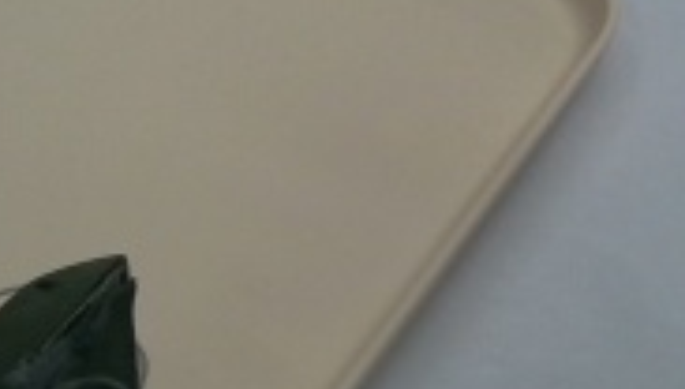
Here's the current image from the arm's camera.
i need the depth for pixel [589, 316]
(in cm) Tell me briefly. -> Around 17.6 centimetres.
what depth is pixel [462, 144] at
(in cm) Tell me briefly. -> Roughly 20.6 centimetres.
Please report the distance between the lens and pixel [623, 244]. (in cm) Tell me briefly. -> That's 18.7 centimetres.
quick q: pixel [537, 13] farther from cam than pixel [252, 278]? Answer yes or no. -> Yes.
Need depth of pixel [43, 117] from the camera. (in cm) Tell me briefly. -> Roughly 22.2 centimetres.
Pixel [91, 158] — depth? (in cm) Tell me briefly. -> Roughly 21.2 centimetres.
